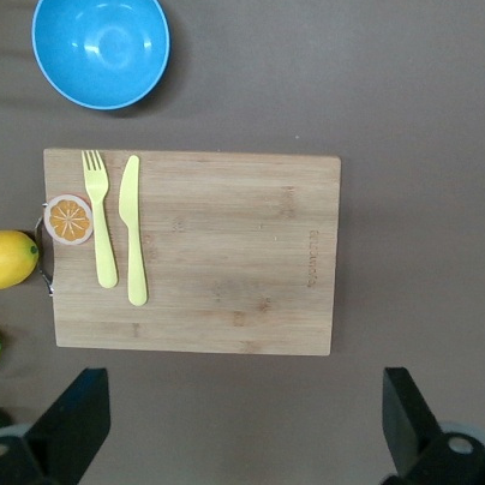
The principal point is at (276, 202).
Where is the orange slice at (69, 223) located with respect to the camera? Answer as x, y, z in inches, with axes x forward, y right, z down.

20.9, -9.3, 1.0

